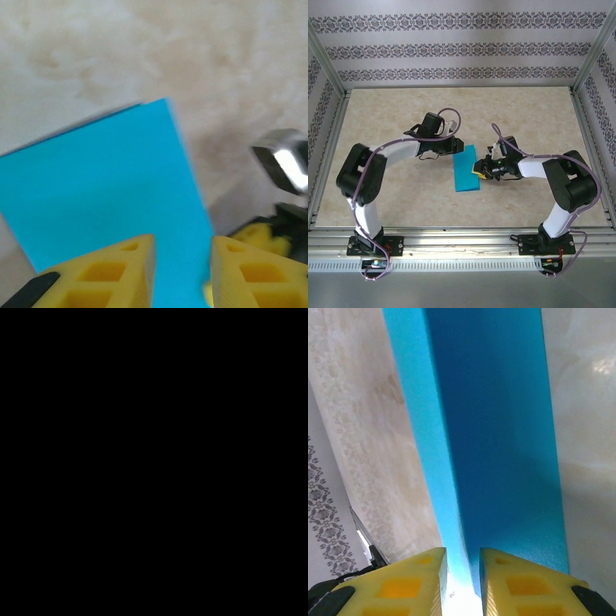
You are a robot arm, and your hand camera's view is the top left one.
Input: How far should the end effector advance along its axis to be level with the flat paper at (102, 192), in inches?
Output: Something like 1.8 inches.
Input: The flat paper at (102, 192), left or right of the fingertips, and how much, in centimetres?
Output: I'd say 4.4 centimetres to the left.
